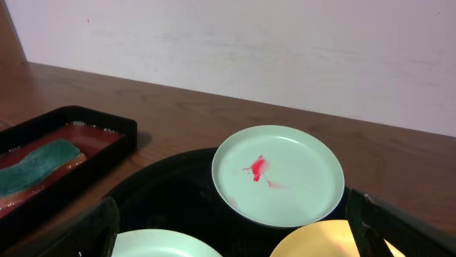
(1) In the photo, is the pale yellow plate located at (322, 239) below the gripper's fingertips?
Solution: yes
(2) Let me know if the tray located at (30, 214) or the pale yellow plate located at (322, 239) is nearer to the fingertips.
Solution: the pale yellow plate
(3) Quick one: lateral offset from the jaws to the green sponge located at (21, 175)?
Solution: 27.4 cm left
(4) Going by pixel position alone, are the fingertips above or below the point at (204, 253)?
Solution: above
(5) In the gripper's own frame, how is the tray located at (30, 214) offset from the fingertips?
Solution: 22.1 cm left / 12.6 cm down / 12.2 cm forward
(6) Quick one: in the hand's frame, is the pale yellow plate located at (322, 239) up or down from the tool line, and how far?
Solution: 14.5 cm down
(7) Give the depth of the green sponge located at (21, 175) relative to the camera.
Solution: approximately 30.6 cm
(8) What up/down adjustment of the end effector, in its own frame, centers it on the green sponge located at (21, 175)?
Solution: 11.5 cm down
